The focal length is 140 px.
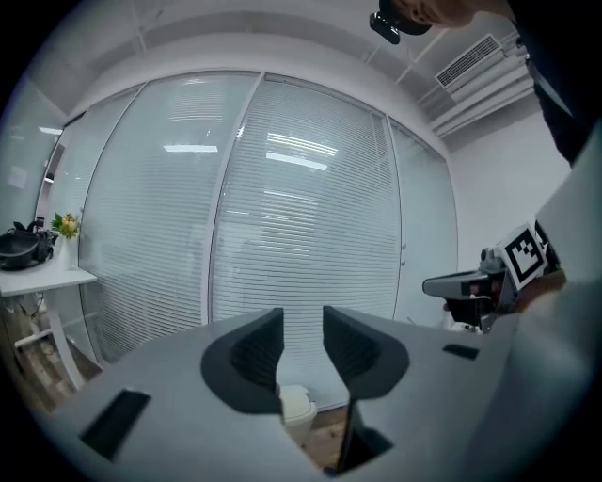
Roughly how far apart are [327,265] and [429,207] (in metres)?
1.176

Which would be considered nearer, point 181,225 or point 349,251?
point 181,225

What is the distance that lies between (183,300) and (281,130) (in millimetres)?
973

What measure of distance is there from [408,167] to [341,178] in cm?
78.0

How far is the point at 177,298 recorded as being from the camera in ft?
1.602

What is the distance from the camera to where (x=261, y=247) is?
2.007 feet

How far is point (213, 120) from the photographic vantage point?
21.68 inches

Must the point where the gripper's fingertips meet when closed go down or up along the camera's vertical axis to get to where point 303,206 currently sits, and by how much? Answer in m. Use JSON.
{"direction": "up", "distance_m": 0.216}

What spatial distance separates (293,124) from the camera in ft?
2.216

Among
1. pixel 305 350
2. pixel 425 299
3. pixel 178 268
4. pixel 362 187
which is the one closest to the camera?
pixel 178 268

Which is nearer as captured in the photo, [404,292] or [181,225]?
[181,225]

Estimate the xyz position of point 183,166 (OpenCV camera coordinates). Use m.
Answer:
(-0.560, -0.354, 0.516)

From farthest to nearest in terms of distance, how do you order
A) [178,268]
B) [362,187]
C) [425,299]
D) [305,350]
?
[425,299] > [362,187] > [305,350] > [178,268]

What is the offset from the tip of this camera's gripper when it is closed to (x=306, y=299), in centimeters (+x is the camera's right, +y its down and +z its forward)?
(1.4, 23.3, 54.3)

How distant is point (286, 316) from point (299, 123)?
1.041 meters

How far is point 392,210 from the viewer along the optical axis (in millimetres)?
857

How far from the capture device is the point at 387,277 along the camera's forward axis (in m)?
0.808

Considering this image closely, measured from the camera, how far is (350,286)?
0.724 metres

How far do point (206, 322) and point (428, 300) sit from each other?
5.412 ft

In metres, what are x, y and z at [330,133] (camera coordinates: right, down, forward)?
(0.178, -0.658, 0.742)

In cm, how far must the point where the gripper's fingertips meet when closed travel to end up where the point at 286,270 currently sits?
53.9

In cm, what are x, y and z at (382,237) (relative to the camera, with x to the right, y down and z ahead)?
(49.9, -1.7, 81.0)

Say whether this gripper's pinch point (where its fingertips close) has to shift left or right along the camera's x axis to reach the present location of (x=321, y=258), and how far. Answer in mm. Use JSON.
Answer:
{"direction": "right", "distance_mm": 88}

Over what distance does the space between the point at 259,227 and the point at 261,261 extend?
15.0cm

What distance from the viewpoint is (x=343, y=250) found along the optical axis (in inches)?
28.45

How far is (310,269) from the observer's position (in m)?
0.668
